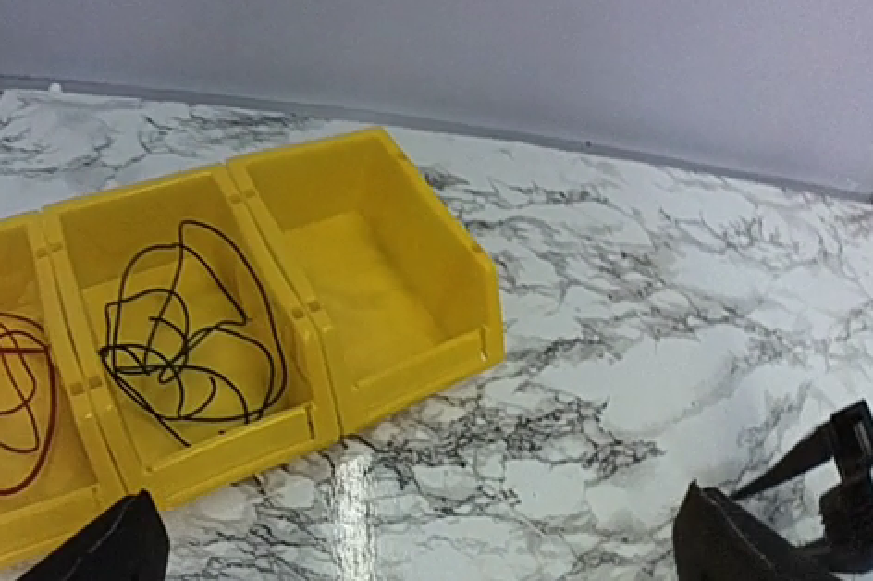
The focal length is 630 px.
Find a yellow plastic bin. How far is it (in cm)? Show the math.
Position in the image: (393, 282)
Opposite edges: (327, 141), (437, 391)
Span in the image = sqrt((437 - 327)**2 + (391 - 141)**2) = 273 px
Real span ~ 18.0 cm
Depth = focal length * real span / span in the image = 630 * 18.0 / 273 = 41.5 cm
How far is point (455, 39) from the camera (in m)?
0.558
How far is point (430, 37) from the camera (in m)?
0.553
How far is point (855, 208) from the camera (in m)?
0.712
